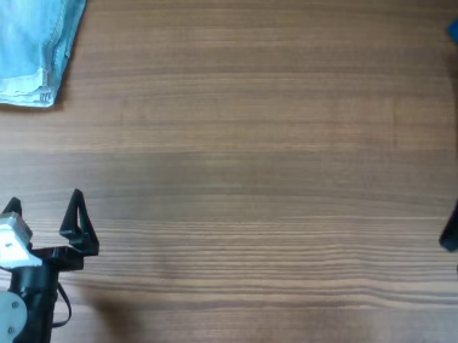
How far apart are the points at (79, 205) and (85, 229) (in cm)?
3.3
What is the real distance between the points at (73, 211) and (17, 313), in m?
0.156
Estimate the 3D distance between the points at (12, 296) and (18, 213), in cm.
19.4
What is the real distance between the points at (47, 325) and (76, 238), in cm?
11.1
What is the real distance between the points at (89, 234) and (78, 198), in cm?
5.0
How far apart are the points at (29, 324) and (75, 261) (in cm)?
12.3
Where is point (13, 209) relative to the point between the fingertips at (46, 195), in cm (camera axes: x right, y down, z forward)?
-4.8, 1.9, 0.9
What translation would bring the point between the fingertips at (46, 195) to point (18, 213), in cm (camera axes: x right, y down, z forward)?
-4.3, 2.6, 1.5
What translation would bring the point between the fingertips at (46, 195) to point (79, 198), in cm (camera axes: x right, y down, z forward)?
4.9, 0.3, -2.0
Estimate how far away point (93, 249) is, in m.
0.719
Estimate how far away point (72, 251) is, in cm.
72.4
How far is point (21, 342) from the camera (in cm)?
60.4
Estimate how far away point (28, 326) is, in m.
0.601
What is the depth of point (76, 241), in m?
0.697
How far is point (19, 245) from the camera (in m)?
0.694
